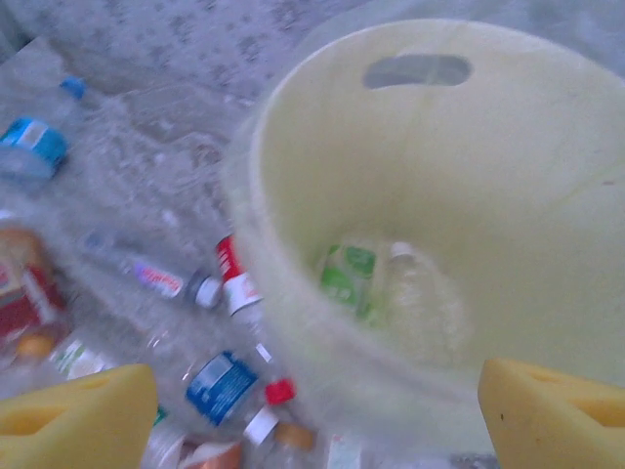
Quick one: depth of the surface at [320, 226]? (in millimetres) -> Roughly 427 millimetres from the viewpoint.
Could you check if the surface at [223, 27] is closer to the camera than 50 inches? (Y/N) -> Y
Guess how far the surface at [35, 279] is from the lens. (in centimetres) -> 41.8 centimetres from the camera.
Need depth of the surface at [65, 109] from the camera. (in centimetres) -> I'd estimate 58.3 centimetres.
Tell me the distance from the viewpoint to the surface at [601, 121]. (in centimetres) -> It's 26.8 centimetres away.
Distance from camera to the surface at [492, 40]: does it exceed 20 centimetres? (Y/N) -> Y
